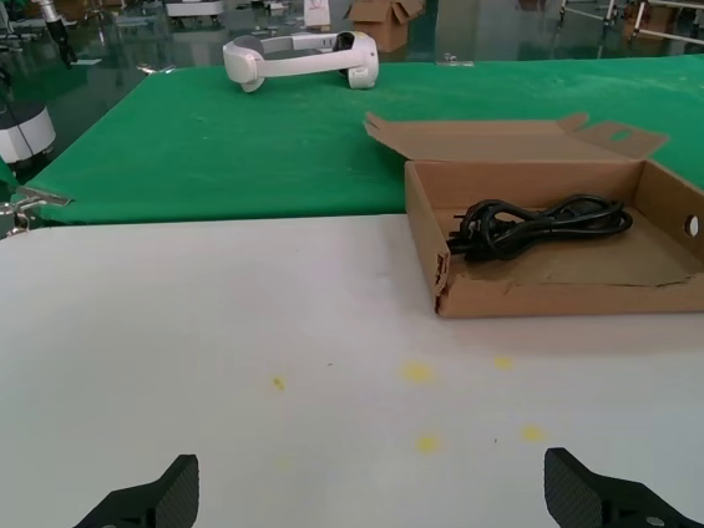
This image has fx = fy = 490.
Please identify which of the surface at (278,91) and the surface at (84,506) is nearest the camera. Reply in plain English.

The surface at (84,506) sits closer.

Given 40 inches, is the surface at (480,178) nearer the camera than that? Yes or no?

Yes

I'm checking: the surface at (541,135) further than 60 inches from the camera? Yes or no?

No

